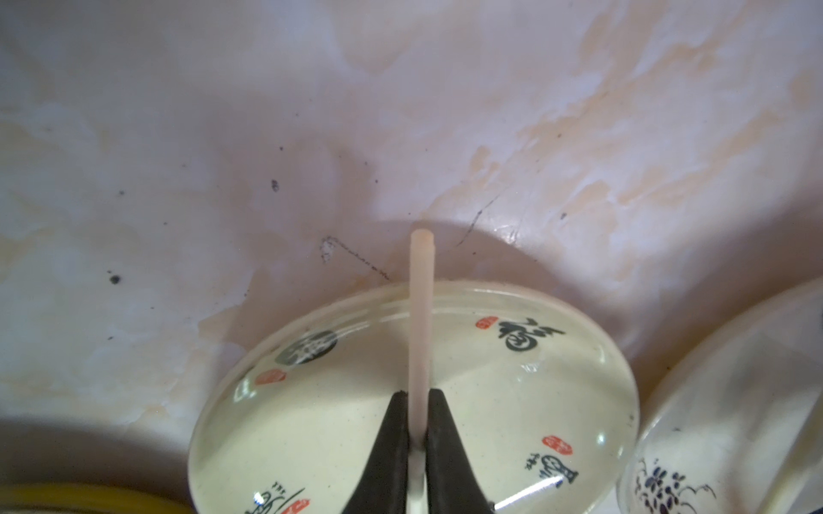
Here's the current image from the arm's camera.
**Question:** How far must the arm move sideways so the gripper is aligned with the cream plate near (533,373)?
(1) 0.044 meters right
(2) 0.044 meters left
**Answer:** (1) 0.044 meters right

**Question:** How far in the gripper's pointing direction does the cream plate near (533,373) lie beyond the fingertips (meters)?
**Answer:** 0.013 meters.

